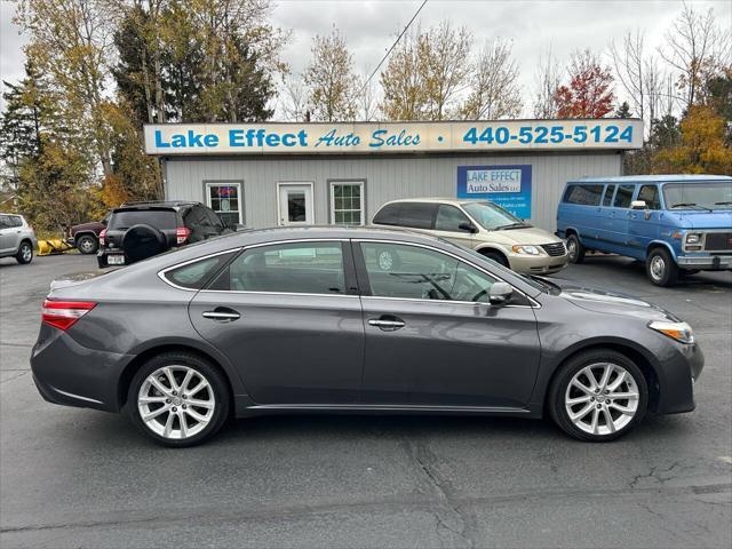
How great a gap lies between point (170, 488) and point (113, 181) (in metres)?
30.4

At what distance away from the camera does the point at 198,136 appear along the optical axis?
1483cm

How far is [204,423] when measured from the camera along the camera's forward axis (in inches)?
151

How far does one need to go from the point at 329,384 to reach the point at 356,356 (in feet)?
0.92

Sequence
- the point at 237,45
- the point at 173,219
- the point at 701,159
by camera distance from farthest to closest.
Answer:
the point at 237,45 → the point at 701,159 → the point at 173,219

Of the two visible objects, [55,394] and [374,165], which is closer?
[55,394]

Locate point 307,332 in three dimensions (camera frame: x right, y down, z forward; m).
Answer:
(-0.40, 0.39, 3.72)

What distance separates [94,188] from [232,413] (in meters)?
31.8

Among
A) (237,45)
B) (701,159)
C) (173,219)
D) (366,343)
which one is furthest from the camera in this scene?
(237,45)

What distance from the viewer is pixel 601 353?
3793mm

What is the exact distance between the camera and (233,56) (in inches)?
1110

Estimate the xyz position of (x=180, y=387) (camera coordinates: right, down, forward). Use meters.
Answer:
(-1.29, 0.78, 3.80)

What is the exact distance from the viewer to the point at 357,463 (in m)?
3.59

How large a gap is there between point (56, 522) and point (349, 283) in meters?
2.20

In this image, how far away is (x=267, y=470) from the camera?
3510 mm

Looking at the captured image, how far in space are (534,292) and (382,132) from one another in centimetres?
1190

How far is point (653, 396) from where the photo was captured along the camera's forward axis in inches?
153

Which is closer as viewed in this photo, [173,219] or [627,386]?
[627,386]

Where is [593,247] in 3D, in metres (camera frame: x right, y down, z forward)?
(5.51, -0.65, 13.28)

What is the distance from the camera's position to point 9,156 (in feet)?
160

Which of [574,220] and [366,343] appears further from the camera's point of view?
[574,220]

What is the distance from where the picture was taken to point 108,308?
379 cm

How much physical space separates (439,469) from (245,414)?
4.56 ft
